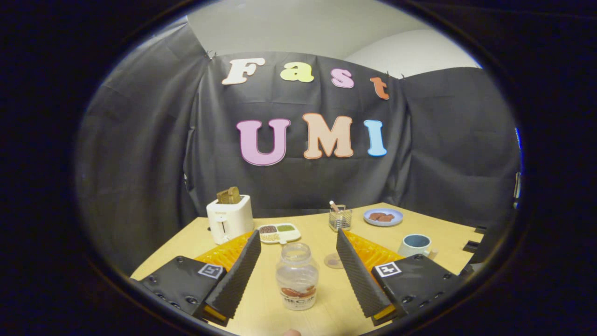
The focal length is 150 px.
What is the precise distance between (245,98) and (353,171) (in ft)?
2.97

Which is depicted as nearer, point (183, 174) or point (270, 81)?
point (183, 174)

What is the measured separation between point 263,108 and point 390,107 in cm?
109.7

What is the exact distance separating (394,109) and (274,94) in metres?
1.06

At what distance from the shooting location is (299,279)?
18.3cm

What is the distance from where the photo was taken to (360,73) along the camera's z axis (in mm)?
992

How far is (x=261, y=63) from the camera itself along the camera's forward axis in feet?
2.56

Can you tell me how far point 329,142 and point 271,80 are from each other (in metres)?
0.63

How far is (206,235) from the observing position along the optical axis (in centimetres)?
47.3

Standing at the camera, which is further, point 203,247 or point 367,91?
point 367,91

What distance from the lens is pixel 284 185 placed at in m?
0.90

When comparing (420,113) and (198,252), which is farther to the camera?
(420,113)

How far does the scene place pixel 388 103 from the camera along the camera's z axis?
3.597 feet

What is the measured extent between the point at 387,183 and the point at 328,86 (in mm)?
988

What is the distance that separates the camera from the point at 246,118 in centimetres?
80.3

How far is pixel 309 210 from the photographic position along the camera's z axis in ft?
3.15

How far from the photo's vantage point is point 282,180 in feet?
2.94

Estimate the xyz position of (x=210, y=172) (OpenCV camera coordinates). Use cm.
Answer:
(-53.7, -0.8, 76.8)

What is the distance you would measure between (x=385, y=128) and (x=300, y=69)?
0.86 m

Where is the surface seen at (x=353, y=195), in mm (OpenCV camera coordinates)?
(361, 174, 1044)

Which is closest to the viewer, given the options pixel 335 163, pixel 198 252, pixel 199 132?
pixel 198 252

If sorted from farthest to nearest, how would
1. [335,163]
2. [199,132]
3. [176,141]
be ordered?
[335,163] > [199,132] > [176,141]

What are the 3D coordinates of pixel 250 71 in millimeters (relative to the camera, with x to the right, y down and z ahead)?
(-357, -800, 767)
